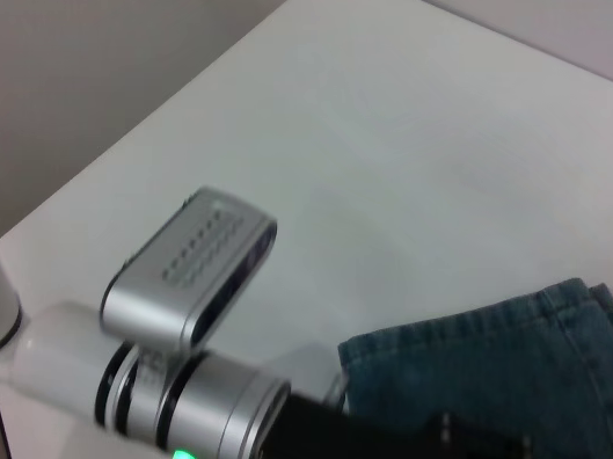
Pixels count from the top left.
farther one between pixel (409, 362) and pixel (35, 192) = pixel (35, 192)
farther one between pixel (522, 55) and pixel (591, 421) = pixel (522, 55)
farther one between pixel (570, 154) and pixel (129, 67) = pixel (129, 67)
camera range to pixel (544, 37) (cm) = 57.9
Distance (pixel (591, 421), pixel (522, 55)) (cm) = 33.7
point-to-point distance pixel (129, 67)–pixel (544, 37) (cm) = 64.7
